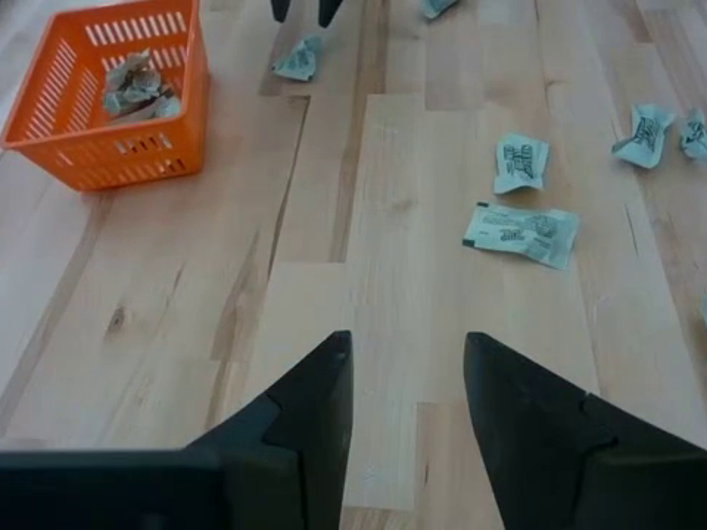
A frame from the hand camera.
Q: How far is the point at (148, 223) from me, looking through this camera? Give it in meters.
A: It's 0.313 m away.
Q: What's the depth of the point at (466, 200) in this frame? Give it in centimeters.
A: 29.6 cm, roughly.
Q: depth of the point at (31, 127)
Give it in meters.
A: Approximately 0.308 m.
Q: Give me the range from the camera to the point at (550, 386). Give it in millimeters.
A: Somewhere near 76 mm.
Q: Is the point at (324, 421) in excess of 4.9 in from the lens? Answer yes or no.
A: no
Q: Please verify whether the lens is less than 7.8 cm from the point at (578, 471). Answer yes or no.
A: yes
